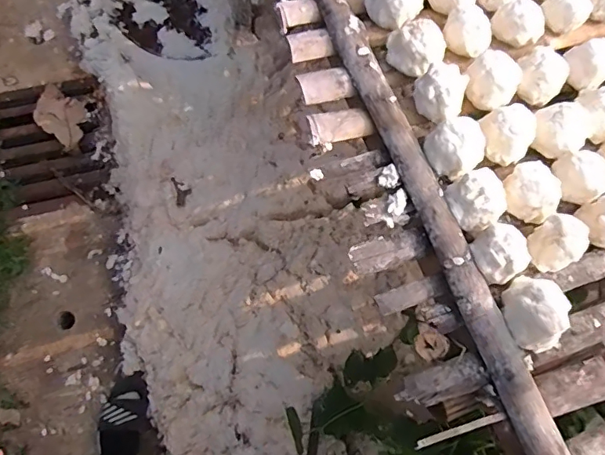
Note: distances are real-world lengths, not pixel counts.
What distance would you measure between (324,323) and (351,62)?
0.662m

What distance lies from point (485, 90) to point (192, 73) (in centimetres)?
116.5

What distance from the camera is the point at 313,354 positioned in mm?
1161

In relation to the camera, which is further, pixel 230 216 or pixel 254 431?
pixel 230 216

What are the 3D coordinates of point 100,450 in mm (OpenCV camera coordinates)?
(-471, 520, 1148)

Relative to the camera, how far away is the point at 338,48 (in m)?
0.724

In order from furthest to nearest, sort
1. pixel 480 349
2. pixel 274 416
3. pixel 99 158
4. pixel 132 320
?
pixel 99 158
pixel 132 320
pixel 274 416
pixel 480 349

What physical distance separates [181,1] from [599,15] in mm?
1366

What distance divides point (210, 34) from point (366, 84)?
1.171 metres

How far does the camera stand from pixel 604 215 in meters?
0.632

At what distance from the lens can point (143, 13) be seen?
168.6 cm

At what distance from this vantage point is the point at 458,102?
67.1cm

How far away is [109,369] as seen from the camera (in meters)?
1.267

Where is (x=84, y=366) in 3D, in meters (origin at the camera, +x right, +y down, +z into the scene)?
(-0.561, 0.358, 1.266)

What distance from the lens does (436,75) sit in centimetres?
66.3

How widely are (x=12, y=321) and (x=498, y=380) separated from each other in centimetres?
122.3

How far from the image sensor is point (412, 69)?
70.8 centimetres

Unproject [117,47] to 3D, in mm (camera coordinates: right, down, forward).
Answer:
(-607, -589, 1614)

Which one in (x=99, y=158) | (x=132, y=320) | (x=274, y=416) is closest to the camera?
(x=274, y=416)

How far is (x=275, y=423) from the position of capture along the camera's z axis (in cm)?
112.6

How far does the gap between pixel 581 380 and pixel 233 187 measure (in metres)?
0.929

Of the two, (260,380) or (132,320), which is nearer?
(260,380)

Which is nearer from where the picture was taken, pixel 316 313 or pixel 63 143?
pixel 316 313
